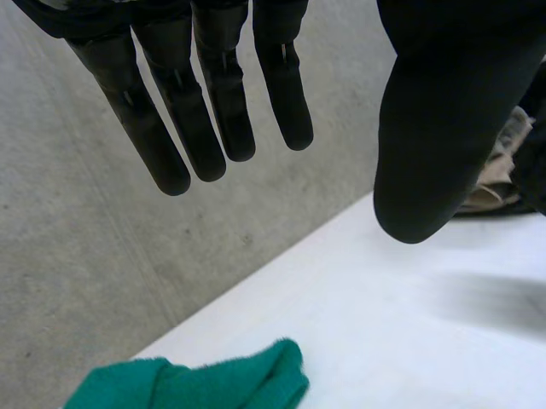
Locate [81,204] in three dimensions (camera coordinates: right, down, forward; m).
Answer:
(-0.319, -0.005, 0.552)

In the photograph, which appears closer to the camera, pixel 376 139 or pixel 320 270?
pixel 320 270

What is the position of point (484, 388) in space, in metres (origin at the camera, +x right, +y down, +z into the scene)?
(0.180, 0.156, 0.284)

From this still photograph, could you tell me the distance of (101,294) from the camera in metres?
0.566

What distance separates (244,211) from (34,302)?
400 mm

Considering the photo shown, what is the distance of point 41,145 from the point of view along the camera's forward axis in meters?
0.522

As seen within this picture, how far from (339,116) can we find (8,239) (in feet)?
2.490

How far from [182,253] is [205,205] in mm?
104

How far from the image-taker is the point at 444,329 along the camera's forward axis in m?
0.361

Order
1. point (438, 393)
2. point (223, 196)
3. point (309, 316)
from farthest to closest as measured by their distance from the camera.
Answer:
point (223, 196)
point (309, 316)
point (438, 393)

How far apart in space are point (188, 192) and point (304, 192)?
29.5 cm

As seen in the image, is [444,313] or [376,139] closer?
[444,313]

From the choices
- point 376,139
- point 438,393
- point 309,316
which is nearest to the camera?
point 438,393

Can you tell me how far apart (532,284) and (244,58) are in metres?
0.657

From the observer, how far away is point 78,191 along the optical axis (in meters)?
0.550

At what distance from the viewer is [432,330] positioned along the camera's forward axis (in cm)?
36.8

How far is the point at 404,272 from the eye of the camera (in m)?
0.495

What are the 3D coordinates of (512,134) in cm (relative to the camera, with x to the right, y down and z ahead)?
(37.9, -11.6, 52.7)

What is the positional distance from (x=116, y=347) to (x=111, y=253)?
0.536 ft

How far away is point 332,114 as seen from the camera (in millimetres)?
886

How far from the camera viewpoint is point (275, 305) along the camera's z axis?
1.826 feet

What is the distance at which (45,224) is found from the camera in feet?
1.717
